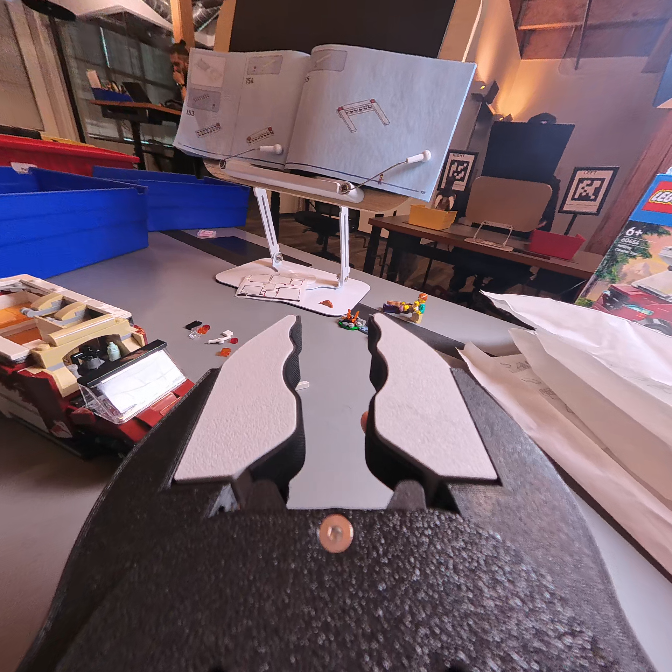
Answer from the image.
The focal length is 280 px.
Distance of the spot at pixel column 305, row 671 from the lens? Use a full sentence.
Along the camera's viewing axis, the spot at pixel column 305, row 671 is 36mm out.
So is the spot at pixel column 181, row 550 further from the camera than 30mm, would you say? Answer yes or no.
Yes
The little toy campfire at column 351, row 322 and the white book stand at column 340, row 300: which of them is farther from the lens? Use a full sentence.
Of the little toy campfire at column 351, row 322 and the white book stand at column 340, row 300, the one with the larger depth is the white book stand.
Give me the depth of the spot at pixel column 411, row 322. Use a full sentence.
The range from the camera to the spot at pixel column 411, row 322 is 414mm.
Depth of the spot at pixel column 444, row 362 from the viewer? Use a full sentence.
The z-distance from the camera to the spot at pixel column 444, row 362 is 96mm.
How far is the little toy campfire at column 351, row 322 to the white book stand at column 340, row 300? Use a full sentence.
The straight-line distance between the little toy campfire at column 351, row 322 and the white book stand at column 340, row 300 is 72mm.
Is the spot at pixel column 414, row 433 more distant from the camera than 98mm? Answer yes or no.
No
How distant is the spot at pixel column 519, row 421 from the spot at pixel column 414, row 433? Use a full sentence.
Going straight from the spot at pixel column 414, row 433 to the spot at pixel column 519, row 421 covers 227mm.
